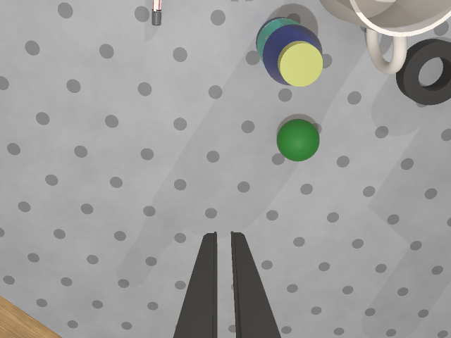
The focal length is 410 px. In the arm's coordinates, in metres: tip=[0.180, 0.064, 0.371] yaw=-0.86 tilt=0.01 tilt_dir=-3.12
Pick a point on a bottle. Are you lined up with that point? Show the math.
Bottle: at (289, 52)
Where the gripper would land: (222, 50)
Error right in the picture ~ 0.047 m
Error up in the picture ~ 0.016 m
Picture right, in the arm's axes = (cos(yaw), sin(yaw)) = (cos(-0.86), sin(-0.86)) = (0.652, -0.758)
Picture up, in the arm's axes = (-sin(yaw), cos(yaw)) = (0.758, 0.652)
Move = error right * picture right + error up * picture up = 0.047 * (0.652, -0.758) + 0.016 * (0.758, 0.652) = (0.043, -0.025) m
Target = tip + move = (0.180, 0.064) + (0.043, -0.025) = (0.223, 0.039) m
Length of the move = sqrt(0.043**2 + (-0.025)**2) = 0.050 m
Lined up (within 0.02 m)? 0.050 >= 0.02, so no
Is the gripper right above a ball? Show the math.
Ball: at (298, 140)
Where the gripper would land: (222, 50)
Error right in the picture ~ 0.071 m
Error up in the picture ~ -0.078 m
Picture right, in the arm's axes = (cos(yaw), sin(yaw)) = (cos(-0.86), sin(-0.86)) = (0.652, -0.758)
Picture up, in the arm's axes = (-sin(yaw), cos(yaw)) = (0.758, 0.652)
Move = error right * picture right + error up * picture up = 0.071 * (0.652, -0.758) + (-0.078) * (0.758, 0.652) = (-0.013, -0.105) m
Target = tip + move = (0.180, 0.064) + (-0.013, -0.105) = (0.167, -0.041) m
Length of the move = sqrt((-0.013)**2 + (-0.105)**2) = 0.106 m
Lined up (within 0.02 m)? 0.106 >= 0.02, so no
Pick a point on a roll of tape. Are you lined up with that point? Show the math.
Roll of tape: at (447, 78)
Where the gripper would land: (222, 50)
Error right in the picture ~ 0.217 m
Error up in the picture ~ -0.028 m
Picture right, in the arm's axes = (cos(yaw), sin(yaw)) = (cos(-0.86), sin(-0.86)) = (0.652, -0.758)
Picture up, in the arm's axes = (-sin(yaw), cos(yaw)) = (0.758, 0.652)
Move = error right * picture right + error up * picture up = 0.217 * (0.652, -0.758) + (-0.028) * (0.758, 0.652) = (0.120, -0.183) m
Target = tip + move = (0.180, 0.064) + (0.120, -0.183) = (0.300, -0.119) m
Length of the move = sqrt(0.120**2 + (-0.183)**2) = 0.219 m
Lined up (within 0.02 m)? 0.219 >= 0.02, so no
